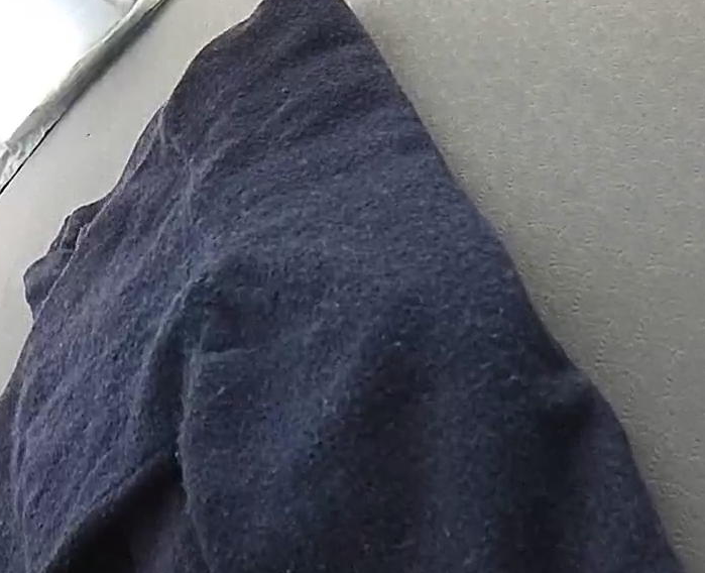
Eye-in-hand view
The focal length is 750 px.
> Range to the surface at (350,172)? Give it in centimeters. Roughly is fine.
27 centimeters
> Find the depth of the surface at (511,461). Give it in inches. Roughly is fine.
7 inches
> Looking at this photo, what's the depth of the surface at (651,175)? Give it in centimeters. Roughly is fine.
23 centimeters
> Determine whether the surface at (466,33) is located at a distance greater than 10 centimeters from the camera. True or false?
true
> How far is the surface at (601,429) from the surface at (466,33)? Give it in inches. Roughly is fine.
8 inches
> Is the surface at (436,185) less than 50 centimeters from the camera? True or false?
true
